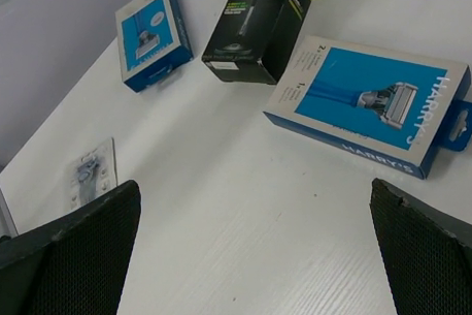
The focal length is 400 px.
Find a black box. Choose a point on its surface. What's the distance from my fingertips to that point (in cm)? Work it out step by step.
Where the fingertips would meet: at (253, 190), depth ~ 14.9 cm
Black box: at (250, 48), depth ~ 49.5 cm
Ahead = object depth - fingertip depth = 49.5 - 14.9 = 34.6 cm
Right of the fingertips ~ -0.8 cm
Down from the fingertips ~ -12.6 cm
Distance = sqrt(ahead**2 + right**2 + down**2) = sqrt(34.6**2 + (-0.8)**2 + (-12.6)**2) = 36.8 cm
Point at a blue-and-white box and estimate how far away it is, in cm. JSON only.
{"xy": [154, 42], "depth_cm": 63.4}
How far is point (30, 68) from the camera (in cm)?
74.9
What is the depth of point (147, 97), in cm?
63.7
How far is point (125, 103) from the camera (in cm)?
66.0
